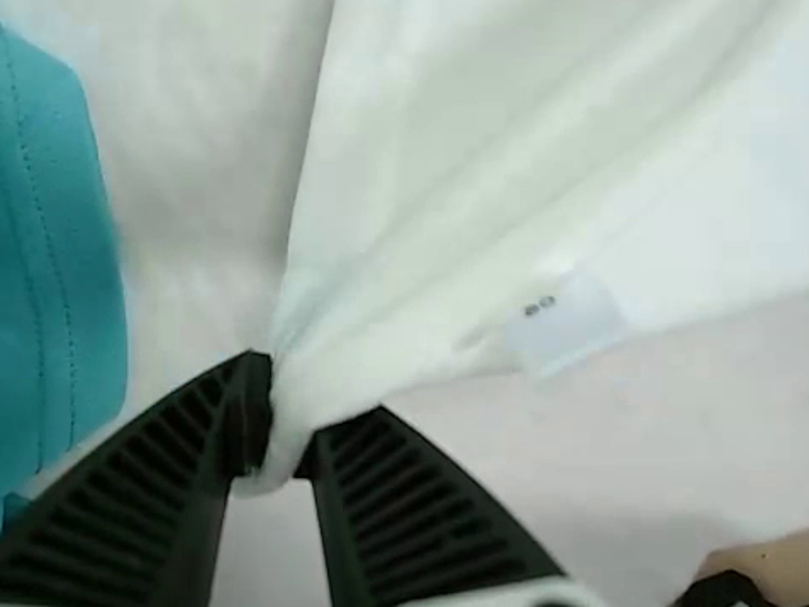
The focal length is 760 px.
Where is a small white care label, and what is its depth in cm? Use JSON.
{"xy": [570, 321], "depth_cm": 17.1}
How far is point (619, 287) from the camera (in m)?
0.167
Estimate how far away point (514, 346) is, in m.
0.171
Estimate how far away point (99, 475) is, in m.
0.096
